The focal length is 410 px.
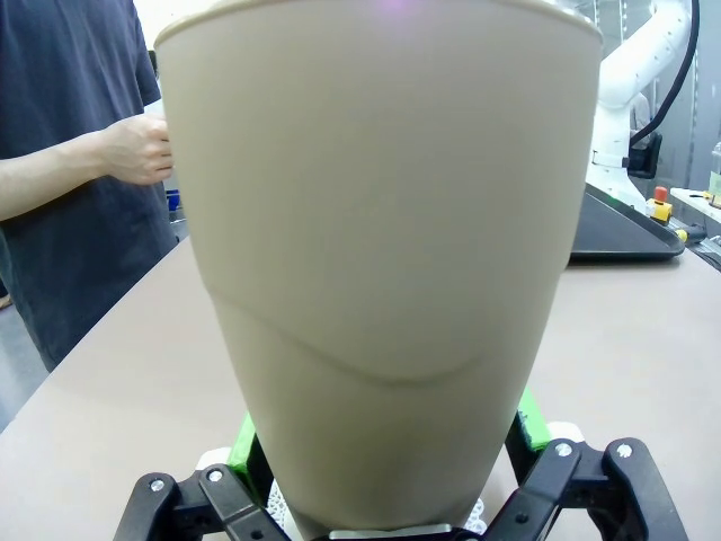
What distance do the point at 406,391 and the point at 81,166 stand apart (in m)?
0.471

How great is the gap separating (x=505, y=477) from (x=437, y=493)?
92 mm

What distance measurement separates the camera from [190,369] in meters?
0.226

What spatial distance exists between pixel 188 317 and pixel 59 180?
0.276 m

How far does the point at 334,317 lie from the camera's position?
6.0 cm

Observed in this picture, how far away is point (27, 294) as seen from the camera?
1.374ft

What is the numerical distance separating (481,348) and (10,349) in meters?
2.438

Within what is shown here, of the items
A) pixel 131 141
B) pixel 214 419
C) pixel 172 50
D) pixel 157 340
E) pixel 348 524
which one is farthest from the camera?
pixel 131 141

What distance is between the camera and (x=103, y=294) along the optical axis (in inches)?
19.00

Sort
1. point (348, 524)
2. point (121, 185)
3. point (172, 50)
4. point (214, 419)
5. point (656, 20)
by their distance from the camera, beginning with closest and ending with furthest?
point (172, 50), point (348, 524), point (214, 419), point (121, 185), point (656, 20)

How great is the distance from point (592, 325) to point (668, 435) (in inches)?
4.31

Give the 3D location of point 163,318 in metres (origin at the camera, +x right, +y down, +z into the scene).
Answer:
(-0.142, 0.033, 0.276)

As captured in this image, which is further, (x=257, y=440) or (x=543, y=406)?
(x=543, y=406)

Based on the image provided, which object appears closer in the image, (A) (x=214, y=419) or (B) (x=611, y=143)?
(A) (x=214, y=419)

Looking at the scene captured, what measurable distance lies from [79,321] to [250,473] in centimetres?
50.2

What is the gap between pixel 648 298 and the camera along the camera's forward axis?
0.281 m

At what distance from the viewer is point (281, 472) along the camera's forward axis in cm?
9.3

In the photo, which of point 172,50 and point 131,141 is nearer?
point 172,50

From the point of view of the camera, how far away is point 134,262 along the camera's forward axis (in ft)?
1.723

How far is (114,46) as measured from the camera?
18.44 inches

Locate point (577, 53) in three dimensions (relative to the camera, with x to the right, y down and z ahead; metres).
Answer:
(0.031, -0.031, 0.046)

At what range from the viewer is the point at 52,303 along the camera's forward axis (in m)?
0.434

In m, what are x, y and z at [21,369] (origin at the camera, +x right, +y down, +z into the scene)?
(-1.623, 0.463, 1.458)
